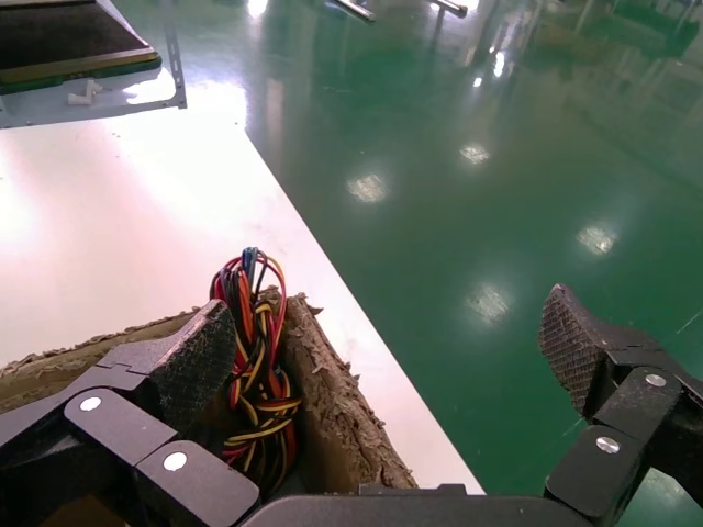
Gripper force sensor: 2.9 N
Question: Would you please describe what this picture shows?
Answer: An open black gripper is held over a rough-edged brown box containing a bundle of colourful wires, on a white surface above a shiny green floor.

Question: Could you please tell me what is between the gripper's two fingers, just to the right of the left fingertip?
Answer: It is a bundle of wires in red, yellow, black and other colours.

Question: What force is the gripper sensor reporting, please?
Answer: 2.9 N

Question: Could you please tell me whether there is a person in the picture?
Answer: No, there isn't.

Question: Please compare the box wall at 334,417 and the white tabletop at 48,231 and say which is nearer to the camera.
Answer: the box wall

